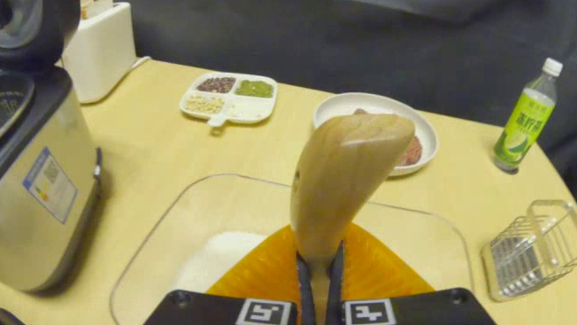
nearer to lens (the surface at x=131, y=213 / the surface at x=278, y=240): surface at x=278, y=240
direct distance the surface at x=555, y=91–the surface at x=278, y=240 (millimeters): 476
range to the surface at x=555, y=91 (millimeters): 286
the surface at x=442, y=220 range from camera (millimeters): 315
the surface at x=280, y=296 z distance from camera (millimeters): 90
